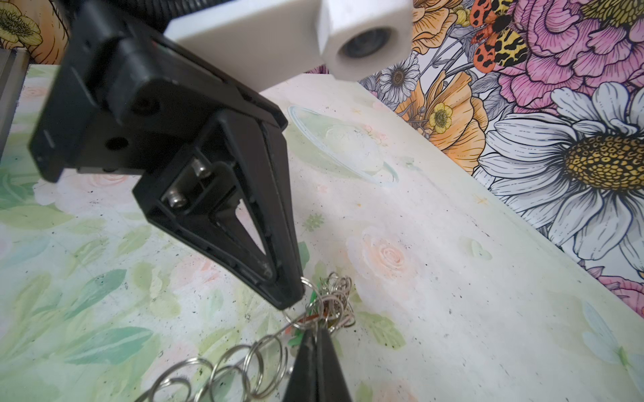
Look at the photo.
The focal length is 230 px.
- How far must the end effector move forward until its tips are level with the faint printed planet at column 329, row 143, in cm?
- 38.7 cm
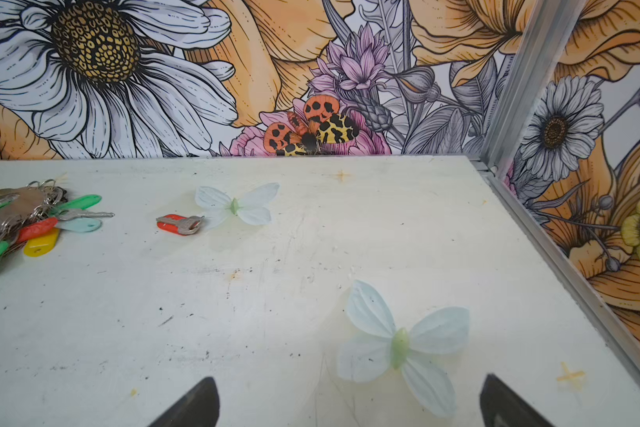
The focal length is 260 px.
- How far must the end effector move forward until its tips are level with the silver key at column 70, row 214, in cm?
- 22.0 cm
